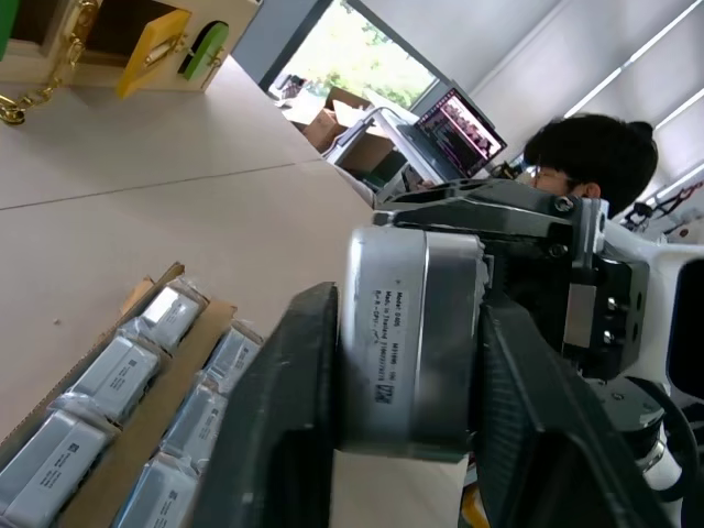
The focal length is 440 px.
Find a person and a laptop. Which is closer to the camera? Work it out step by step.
Person: at (594, 155), depth ≈ 83.8 cm
Laptop: at (462, 128), depth ≈ 145.7 cm
Depths: 83.8 < 145.7
Closer: person
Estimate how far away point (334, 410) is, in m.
0.072
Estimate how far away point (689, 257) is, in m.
0.124
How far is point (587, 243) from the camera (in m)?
0.129
